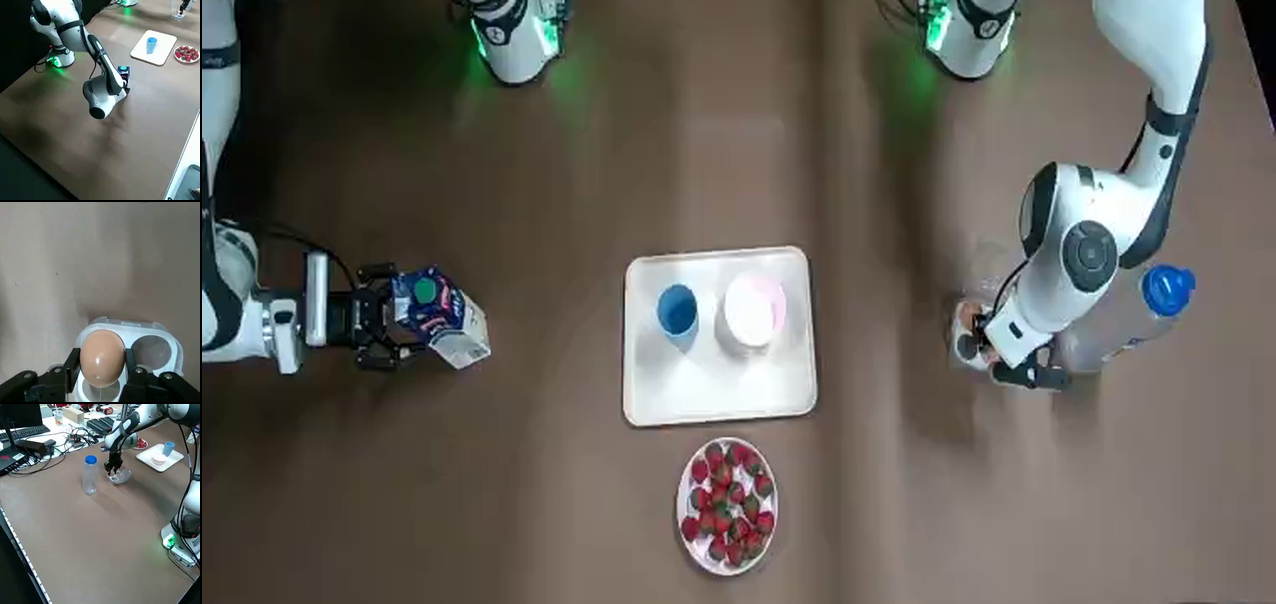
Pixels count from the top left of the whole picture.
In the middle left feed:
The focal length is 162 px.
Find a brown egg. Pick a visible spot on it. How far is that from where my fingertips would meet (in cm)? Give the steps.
Where the fingertips would meet: pixel (103, 356), depth ≈ 15.6 cm
Brown egg: pixel (101, 356), depth ≈ 13.4 cm
Forward = object depth - fingertip depth = 13.4 - 15.6 = -2.2 cm
Right of the fingertips ≈ 0.0 cm
Down from the fingertips ≈ -0.7 cm
Straight-line distance = √(forward² + right² + down²) = √((-2.2)² + 0.0² + (-0.7)²) = 2.3 cm
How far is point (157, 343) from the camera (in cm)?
18.0
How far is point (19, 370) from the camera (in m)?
0.21
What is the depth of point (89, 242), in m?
0.17
